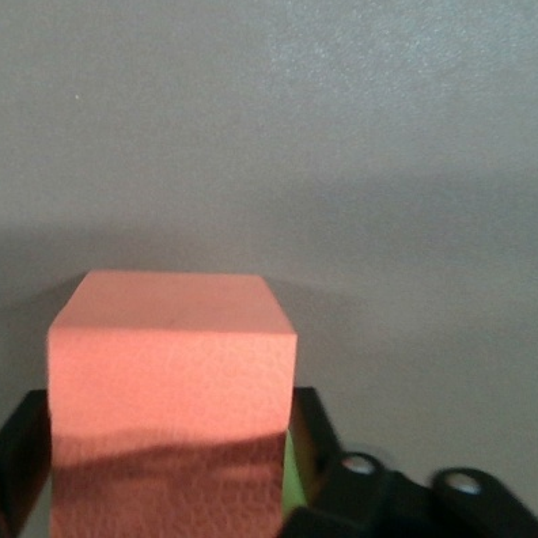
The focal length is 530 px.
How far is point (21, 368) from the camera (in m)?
0.188
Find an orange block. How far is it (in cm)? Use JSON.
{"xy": [170, 364], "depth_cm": 12.7}
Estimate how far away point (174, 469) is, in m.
0.130
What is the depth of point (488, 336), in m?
0.193
